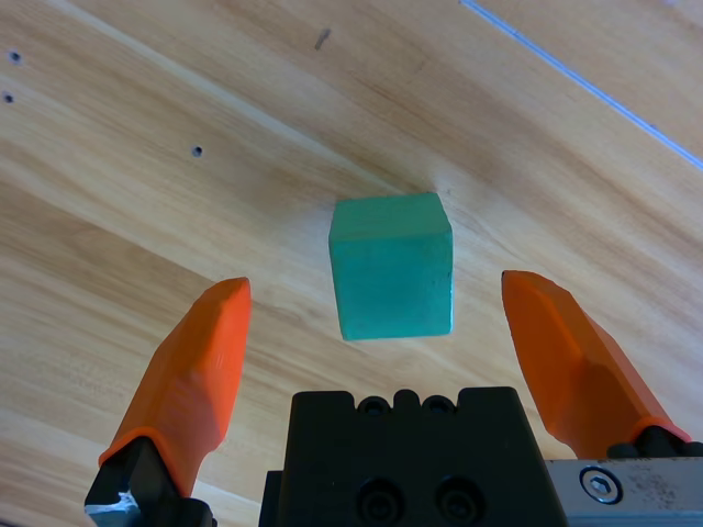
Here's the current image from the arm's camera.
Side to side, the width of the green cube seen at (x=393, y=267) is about 40 mm.
